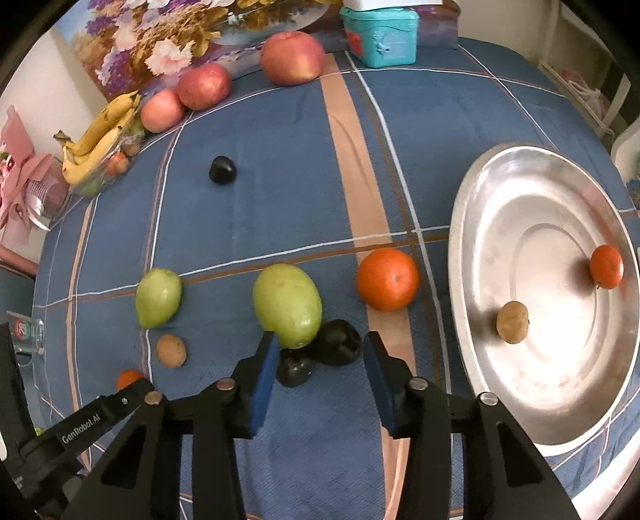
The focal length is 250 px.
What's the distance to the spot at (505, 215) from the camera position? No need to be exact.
Approximately 14 cm
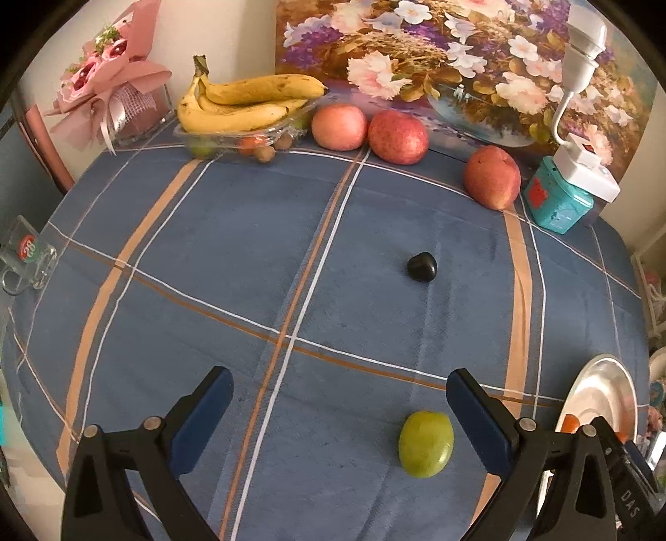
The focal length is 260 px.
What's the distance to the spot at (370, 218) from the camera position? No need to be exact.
Approximately 26 cm
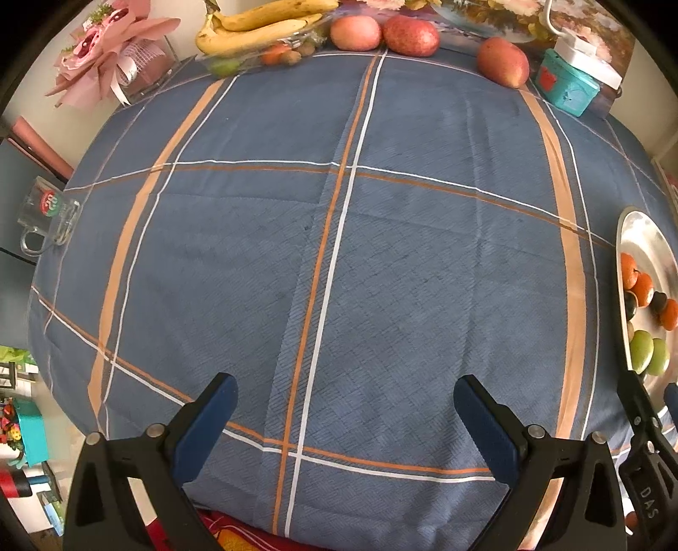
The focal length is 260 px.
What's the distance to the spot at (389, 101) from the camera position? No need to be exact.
Approximately 21 cm
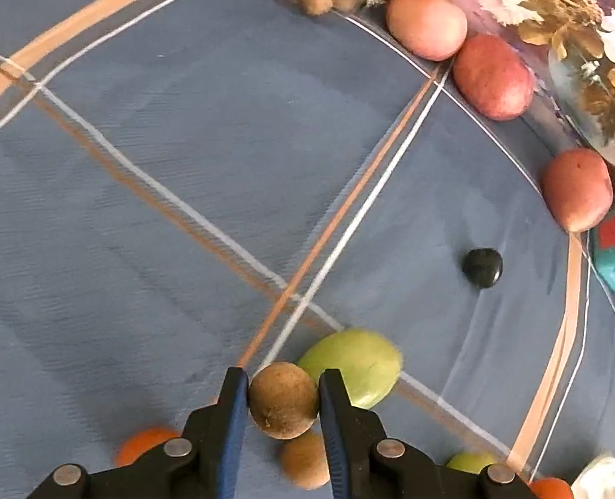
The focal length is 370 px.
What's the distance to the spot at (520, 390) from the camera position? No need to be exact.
Approximately 22 cm
